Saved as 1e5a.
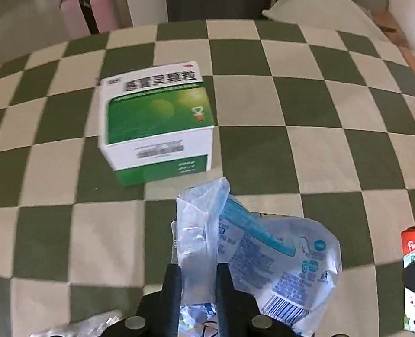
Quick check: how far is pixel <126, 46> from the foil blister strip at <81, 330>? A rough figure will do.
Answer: Around 359 mm, point to point.
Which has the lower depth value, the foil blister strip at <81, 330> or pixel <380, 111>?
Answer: It looks like the foil blister strip at <81, 330> is nearer.
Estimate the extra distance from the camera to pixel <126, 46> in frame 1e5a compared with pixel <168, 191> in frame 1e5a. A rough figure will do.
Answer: By about 99 mm.
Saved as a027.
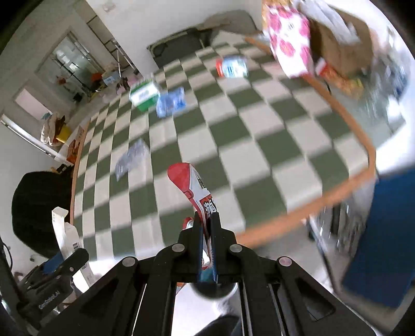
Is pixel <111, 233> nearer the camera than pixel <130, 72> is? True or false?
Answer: True
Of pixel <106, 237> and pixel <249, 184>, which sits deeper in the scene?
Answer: Pixel <106, 237> is farther.
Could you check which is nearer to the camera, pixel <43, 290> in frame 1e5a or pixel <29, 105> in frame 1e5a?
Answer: pixel <43, 290> in frame 1e5a
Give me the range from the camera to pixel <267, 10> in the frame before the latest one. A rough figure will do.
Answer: 802 mm, roughly.
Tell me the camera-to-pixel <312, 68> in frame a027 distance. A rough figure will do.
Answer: Roughly 282 mm from the viewpoint.
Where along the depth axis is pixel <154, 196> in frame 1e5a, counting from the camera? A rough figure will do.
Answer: Around 242 mm.
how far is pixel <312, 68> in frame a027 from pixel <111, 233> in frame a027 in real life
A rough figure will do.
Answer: About 662 mm apart.
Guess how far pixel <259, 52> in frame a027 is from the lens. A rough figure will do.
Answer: Maybe 413 mm.
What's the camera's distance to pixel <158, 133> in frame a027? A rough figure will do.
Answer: I'd estimate 376 mm.
